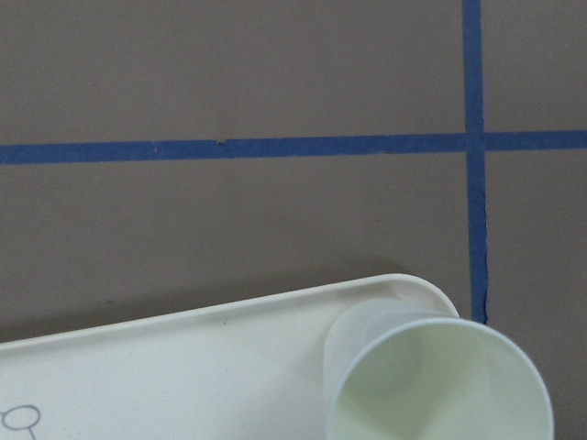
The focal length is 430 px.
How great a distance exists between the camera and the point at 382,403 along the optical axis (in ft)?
0.72

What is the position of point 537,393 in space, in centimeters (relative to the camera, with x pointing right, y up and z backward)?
(9.1, -6.4, -15.9)

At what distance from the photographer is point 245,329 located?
0.710 feet

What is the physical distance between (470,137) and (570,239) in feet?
0.26

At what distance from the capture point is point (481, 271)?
22.6 cm

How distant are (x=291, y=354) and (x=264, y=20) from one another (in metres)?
0.17

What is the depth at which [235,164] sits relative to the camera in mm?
218

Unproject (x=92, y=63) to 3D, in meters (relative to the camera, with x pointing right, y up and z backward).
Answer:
(-0.101, 0.080, -0.213)

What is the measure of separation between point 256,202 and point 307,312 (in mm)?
62

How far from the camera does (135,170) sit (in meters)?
0.22

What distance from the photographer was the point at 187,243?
21.8 cm

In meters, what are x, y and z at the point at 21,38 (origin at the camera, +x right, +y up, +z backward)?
(-0.136, 0.092, -0.211)

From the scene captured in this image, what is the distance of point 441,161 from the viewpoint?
0.733 feet

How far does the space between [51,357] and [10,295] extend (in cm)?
3.8

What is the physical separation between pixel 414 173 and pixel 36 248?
196 mm

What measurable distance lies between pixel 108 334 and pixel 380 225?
14.8 cm

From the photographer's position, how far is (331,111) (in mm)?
220

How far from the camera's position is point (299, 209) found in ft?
0.72
